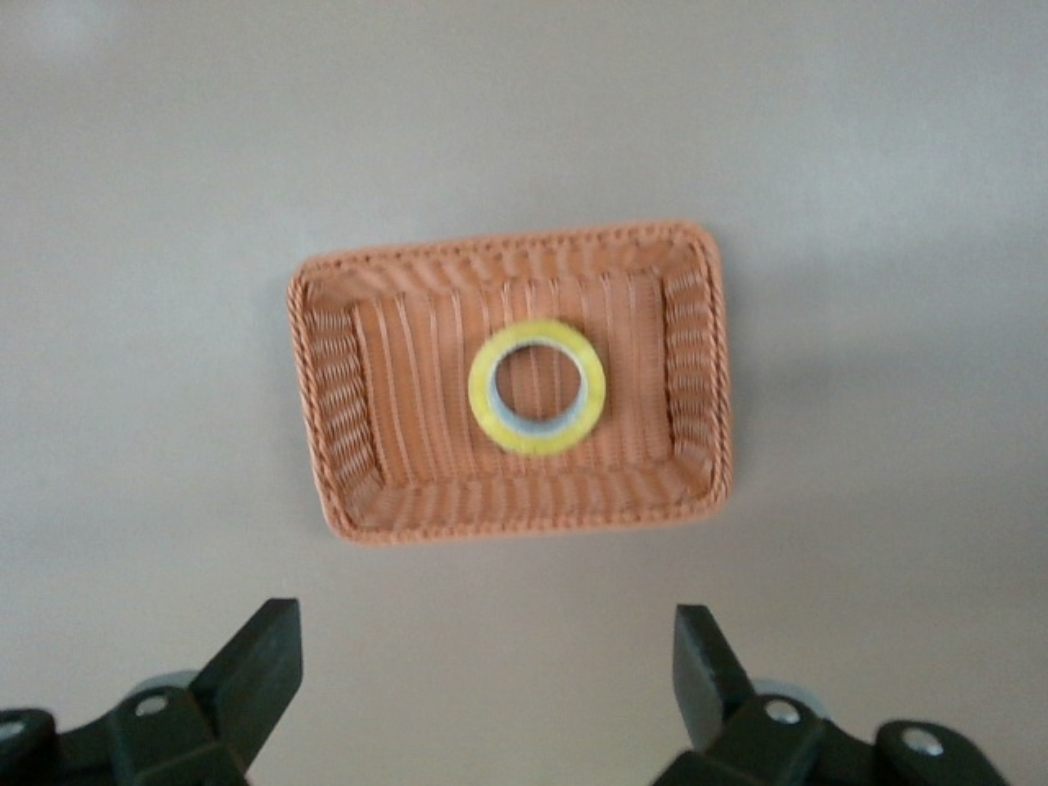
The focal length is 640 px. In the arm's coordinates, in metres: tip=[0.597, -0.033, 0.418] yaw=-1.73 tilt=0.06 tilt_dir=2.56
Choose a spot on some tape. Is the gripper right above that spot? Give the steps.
Tape: pixel (518, 434)
Where the gripper would land: (529, 402)
Gap right in the image ~ -0.009 m
Gap up in the image ~ -0.021 m
Image right, in the arm's axes = (cos(yaw), sin(yaw)) = (cos(-1.73), sin(-1.73)) = (-0.159, -0.987)
Image up, in the arm's axes = (-sin(yaw), cos(yaw)) = (0.987, -0.159)
Move = gap right * image right + gap up * image up = -0.009 * (-0.159, -0.987) + (-0.021) * (0.987, -0.159) = (-0.019, 0.012) m
New position = tip + move = (0.597, -0.033) + (-0.019, 0.012) = (0.578, -0.021) m
Distance to move = sqrt((-0.019)**2 + 0.012**2) = 0.022 m
Lined up (within 0.02 m)? 0.022 >= 0.02, so no
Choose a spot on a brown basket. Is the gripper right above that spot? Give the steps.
Brown basket: pixel (390, 323)
Where the gripper would land: (529, 402)
Gap right in the image ~ -0.123 m
Gap up in the image ~ 0.074 m
Image right, in the arm's axes = (cos(yaw), sin(yaw)) = (cos(-1.73), sin(-1.73)) = (-0.159, -0.987)
Image up, in the arm's axes = (-sin(yaw), cos(yaw)) = (0.987, -0.159)
Move = gap right * image right + gap up * image up = -0.123 * (-0.159, -0.987) + 0.074 * (0.987, -0.159) = (0.093, 0.110) m
New position = tip + move = (0.597, -0.033) + (0.093, 0.110) = (0.690, 0.077) m
Distance to move = sqrt(0.093**2 + 0.110**2) = 0.144 m
Lined up (within 0.02 m)? 0.144 >= 0.02, so no
